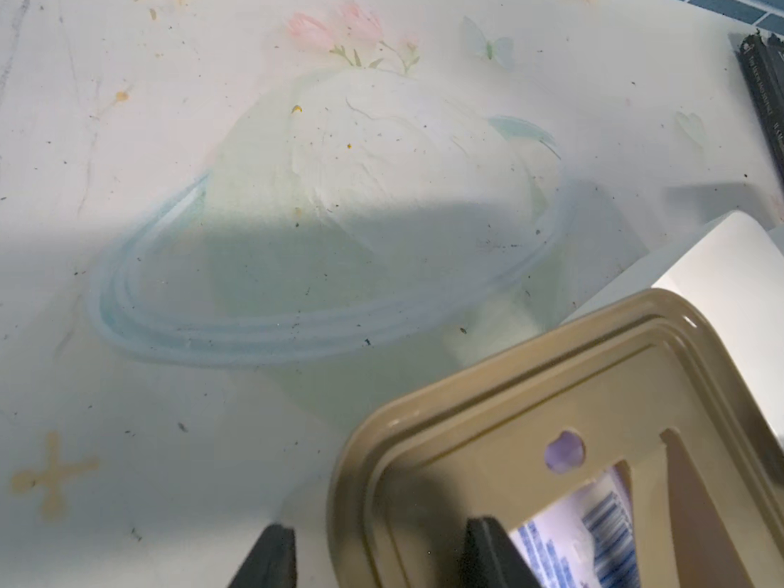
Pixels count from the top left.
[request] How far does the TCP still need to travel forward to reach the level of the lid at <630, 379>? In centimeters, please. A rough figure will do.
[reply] Approx. 3 cm.
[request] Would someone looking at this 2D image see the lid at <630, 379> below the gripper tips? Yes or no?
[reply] No.
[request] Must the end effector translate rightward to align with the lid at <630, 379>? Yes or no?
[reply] yes
